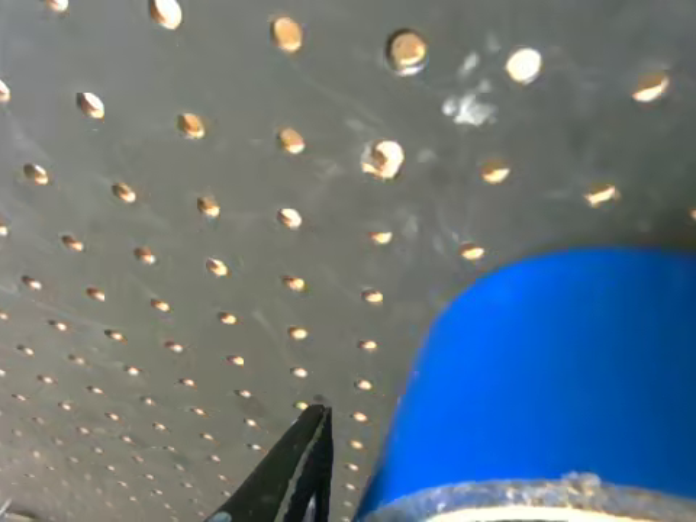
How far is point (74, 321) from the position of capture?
147 millimetres

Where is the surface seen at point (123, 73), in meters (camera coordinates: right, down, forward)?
(-0.039, -0.033, 0.087)

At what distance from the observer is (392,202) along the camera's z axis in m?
0.09

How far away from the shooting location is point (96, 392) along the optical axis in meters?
0.18

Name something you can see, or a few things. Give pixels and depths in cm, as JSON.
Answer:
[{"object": "roll", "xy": [615, 377], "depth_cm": 6.2}]

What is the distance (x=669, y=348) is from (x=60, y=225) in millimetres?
128

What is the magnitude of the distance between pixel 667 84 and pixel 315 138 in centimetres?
5.6

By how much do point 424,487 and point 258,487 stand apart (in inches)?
0.91

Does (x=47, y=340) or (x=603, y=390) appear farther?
(x=47, y=340)

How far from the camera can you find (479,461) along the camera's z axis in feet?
0.20

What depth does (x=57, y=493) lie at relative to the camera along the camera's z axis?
28.1 cm

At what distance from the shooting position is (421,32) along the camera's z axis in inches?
2.75

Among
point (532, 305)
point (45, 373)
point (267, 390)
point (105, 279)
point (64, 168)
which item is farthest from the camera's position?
point (45, 373)

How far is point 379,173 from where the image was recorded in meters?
0.09

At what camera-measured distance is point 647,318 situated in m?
0.07

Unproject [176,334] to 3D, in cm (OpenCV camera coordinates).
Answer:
(-4.9, 2.1, 14.0)

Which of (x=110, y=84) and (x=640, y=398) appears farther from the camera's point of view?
(x=110, y=84)

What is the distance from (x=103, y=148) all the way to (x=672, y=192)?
107 millimetres
